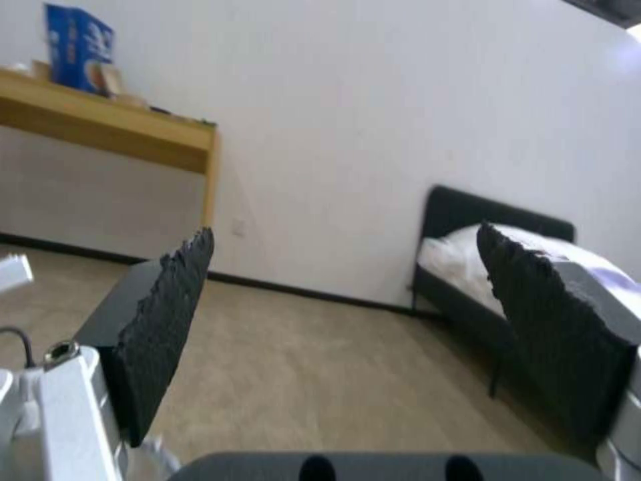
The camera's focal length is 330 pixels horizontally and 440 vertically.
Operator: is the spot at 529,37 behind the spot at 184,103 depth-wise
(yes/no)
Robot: yes
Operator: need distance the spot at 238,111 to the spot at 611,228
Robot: 3.49 metres
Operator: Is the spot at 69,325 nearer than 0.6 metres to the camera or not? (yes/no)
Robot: no
